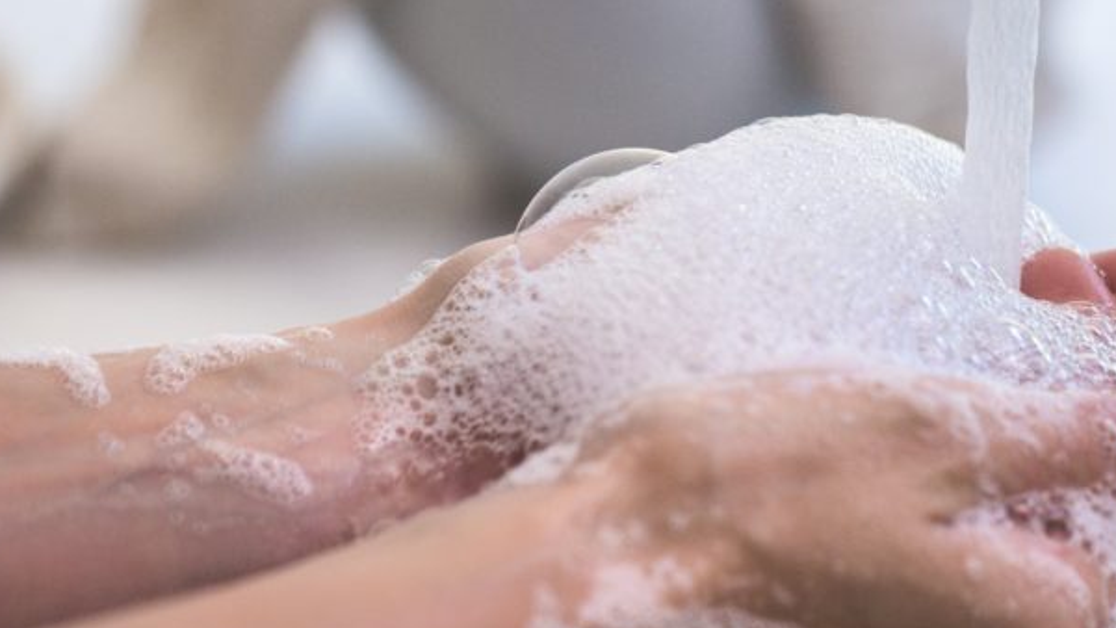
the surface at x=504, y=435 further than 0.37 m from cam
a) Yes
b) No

a

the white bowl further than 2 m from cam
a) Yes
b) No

b

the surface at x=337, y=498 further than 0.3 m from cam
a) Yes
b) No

a

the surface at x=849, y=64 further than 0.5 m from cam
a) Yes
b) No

a

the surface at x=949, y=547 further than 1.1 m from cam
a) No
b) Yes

a

